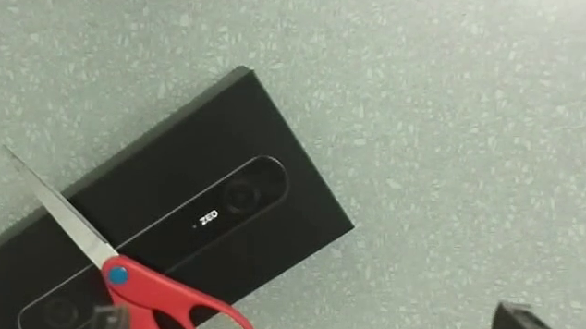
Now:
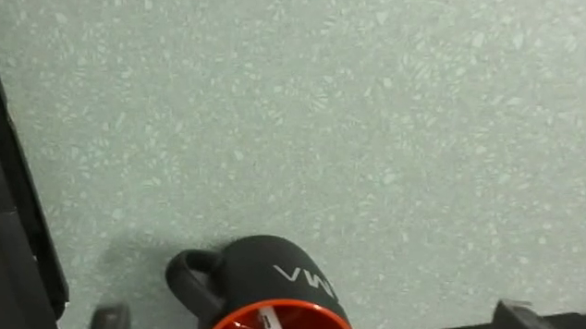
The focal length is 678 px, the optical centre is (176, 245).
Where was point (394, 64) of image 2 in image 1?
out of view
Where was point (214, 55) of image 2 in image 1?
out of view
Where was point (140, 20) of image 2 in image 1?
out of view
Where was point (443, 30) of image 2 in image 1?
out of view
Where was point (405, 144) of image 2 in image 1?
out of view
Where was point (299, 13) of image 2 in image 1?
out of view
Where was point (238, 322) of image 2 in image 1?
out of view
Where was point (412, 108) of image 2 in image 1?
out of view
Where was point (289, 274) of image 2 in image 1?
out of view
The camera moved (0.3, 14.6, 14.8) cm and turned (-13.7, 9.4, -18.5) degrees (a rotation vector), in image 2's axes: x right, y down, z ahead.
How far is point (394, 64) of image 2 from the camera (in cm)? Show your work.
Same point in image 1: out of view, so can't triangulate
Depth by eye ≈ 37.5 cm
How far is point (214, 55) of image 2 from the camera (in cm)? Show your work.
Same point in image 1: out of view, so can't triangulate
Depth by eye ≈ 37.4 cm
